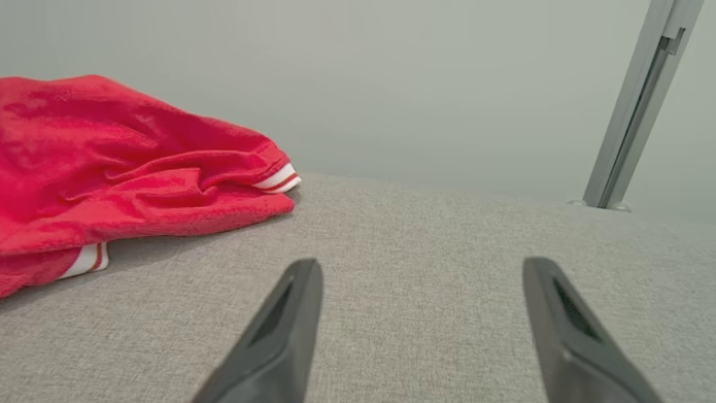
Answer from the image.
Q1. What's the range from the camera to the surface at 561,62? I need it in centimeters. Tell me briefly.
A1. The depth of the surface at 561,62 is 65.1 centimeters.

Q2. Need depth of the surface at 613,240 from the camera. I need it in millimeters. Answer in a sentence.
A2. The surface at 613,240 appears at a camera distance of 374 millimeters.

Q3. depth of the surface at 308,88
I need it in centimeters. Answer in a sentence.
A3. Along the camera's viewing axis, the surface at 308,88 is 71.5 centimeters out.

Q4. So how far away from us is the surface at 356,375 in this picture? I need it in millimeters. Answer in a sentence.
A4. From the lens, the surface at 356,375 is about 238 millimeters away.

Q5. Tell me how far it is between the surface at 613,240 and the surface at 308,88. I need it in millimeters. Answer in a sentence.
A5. The vector from the surface at 613,240 to the surface at 308,88 has a length of 468 millimeters.

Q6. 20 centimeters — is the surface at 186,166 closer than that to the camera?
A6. no

